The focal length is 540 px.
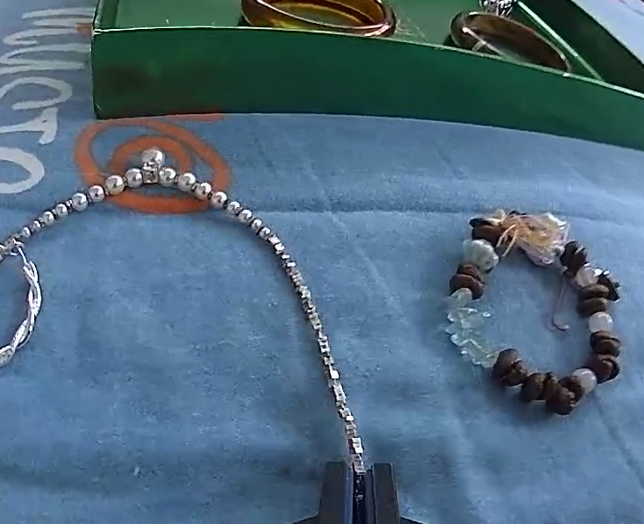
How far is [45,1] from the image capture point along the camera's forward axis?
236mm

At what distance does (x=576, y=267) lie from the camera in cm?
17.1

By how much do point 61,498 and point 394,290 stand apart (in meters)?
0.105

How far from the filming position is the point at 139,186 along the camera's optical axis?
0.161 m

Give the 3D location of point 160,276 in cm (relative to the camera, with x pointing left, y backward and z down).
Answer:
(4.4, -14.2, 0.3)

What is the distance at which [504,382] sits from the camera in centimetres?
14.1

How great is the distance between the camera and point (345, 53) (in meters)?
0.184

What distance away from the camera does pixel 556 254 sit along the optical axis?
0.569 ft

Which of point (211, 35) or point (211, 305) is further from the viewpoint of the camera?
point (211, 35)

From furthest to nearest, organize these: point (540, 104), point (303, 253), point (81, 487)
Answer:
point (540, 104)
point (303, 253)
point (81, 487)

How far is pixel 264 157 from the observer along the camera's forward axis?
0.588ft

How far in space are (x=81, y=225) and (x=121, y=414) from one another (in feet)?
0.197

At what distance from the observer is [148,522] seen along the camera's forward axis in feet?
0.342

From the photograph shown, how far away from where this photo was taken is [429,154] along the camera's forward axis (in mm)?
201

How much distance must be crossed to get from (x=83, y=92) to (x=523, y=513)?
0.664 ft

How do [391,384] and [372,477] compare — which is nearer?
[372,477]

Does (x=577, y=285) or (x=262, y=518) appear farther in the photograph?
(x=577, y=285)

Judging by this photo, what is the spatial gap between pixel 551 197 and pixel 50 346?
184 mm

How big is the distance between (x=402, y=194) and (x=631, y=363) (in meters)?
0.097

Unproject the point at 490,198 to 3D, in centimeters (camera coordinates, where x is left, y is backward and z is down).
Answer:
(-6.1, -19.1, -2.4)

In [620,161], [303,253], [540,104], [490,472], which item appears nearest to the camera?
[490,472]

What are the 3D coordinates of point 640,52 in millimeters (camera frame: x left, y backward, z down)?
(-291, -418, -208)
